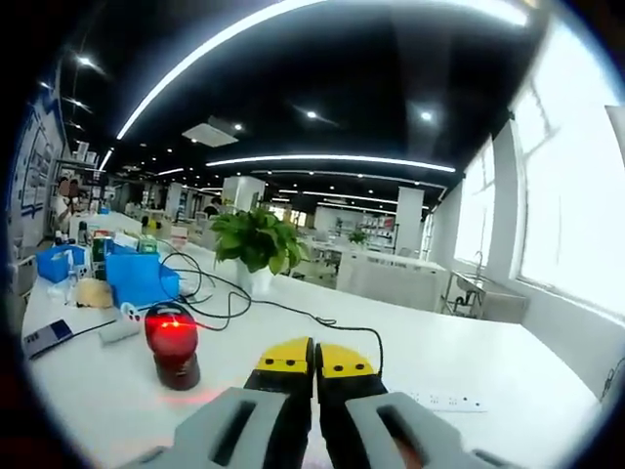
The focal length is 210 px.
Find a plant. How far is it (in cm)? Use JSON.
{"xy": [252, 236], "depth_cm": 63.7}
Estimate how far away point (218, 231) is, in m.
0.653
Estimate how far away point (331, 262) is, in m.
4.335
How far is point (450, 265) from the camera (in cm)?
355.3
